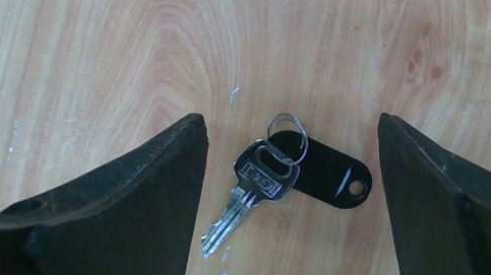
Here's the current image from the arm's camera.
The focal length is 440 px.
To bring the tool in line with the keys at (252, 184), nudge it left.
The estimated depth of the keys at (252, 184) from the camera is 177 millimeters.
